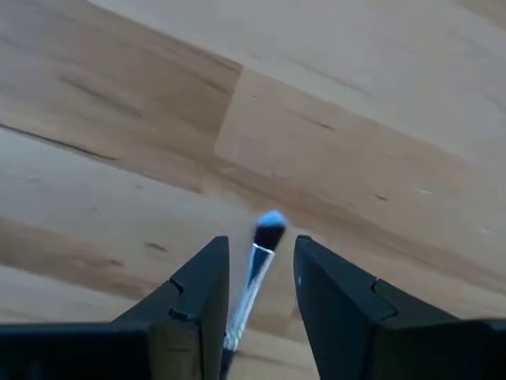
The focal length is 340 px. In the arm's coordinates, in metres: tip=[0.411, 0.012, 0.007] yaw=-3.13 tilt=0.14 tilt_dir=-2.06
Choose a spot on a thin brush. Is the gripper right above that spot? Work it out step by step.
Thin brush: pixel (254, 269)
Spot straight below the gripper: (261, 231)
Offset right in the picture ≈ -0.002 m
Offset up in the picture ≈ -0.015 m
Picture right, in the arm's axes = (cos(yaw), sin(yaw)) = (cos(-3.13), sin(-3.13)) = (-1.000, -0.012)
Picture up, in the arm's axes = (-sin(yaw), cos(yaw)) = (0.012, -1.000)
Move = offset right · picture right + offset up · picture up = -0.002 · (-1.000, -0.012) + (-0.015) · (0.012, -1.000) = (0.002, 0.015) m
Goal = tip + move = (0.411, 0.012) + (0.002, 0.015) = (0.413, 0.027) m
Distance to move = √(0.002² + 0.015²) = 0.015 m
Lined up (within 0.02 m)? 0.015 < 0.02, so yes
